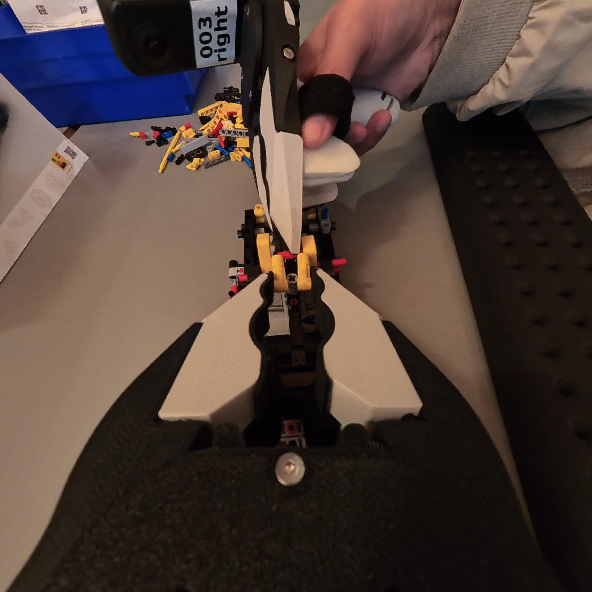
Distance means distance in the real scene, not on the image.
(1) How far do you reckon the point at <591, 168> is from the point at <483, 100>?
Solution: approximately 4.8 inches
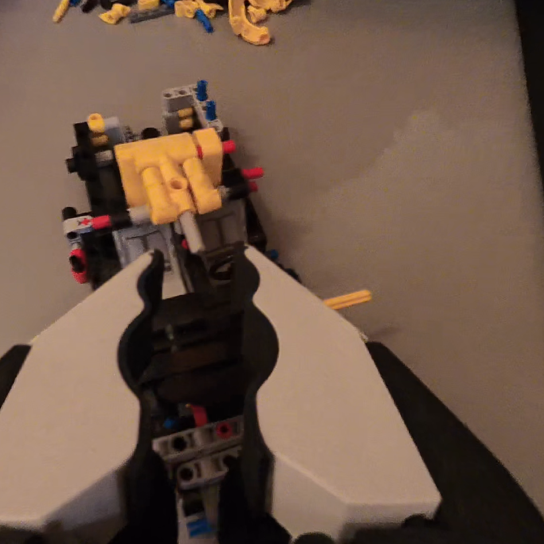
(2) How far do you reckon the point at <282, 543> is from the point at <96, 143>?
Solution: approximately 7.8 inches
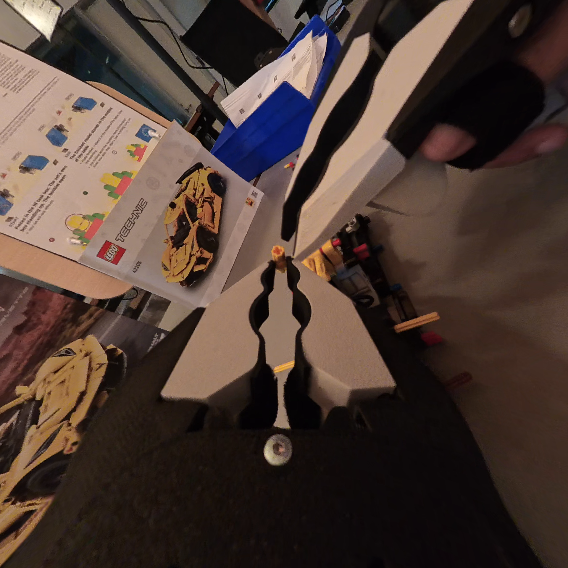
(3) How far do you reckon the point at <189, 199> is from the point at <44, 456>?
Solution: approximately 16.1 inches
